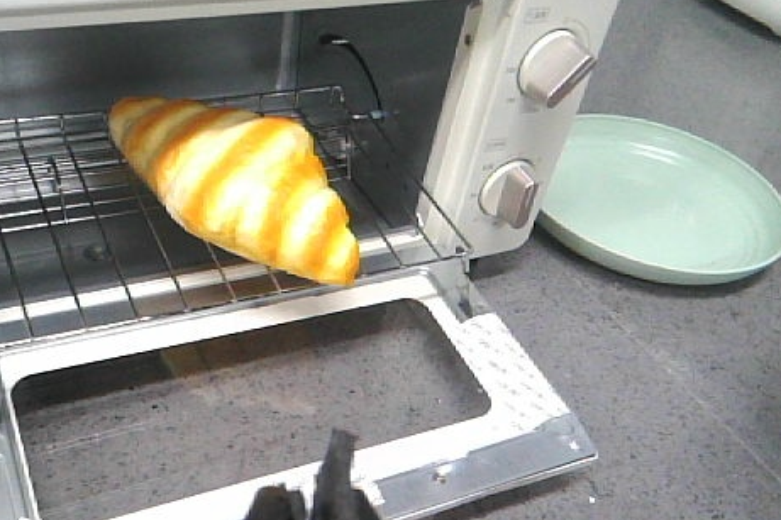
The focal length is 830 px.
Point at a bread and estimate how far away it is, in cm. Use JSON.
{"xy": [238, 175], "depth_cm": 38.3}
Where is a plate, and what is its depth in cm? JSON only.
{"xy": [648, 200], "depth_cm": 62.2}
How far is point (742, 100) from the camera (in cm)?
77.5
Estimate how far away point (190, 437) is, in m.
0.42
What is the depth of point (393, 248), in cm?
48.2
